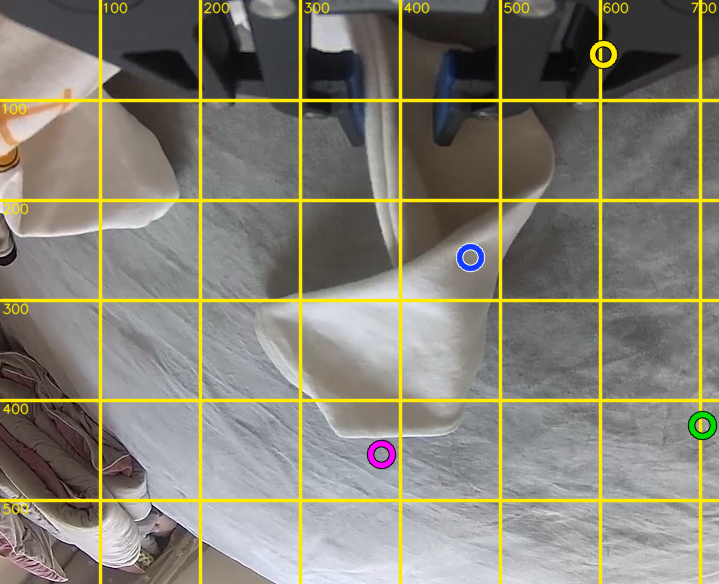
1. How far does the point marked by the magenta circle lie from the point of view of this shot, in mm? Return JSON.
{"value_mm": 341}
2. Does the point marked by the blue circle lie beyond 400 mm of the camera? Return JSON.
{"value": false}
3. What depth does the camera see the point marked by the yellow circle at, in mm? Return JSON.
{"value_mm": 61}
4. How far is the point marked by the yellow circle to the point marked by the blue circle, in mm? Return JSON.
{"value_mm": 98}
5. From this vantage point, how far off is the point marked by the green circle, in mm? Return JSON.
{"value_mm": 188}
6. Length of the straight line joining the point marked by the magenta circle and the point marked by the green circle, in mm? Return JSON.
{"value_mm": 236}
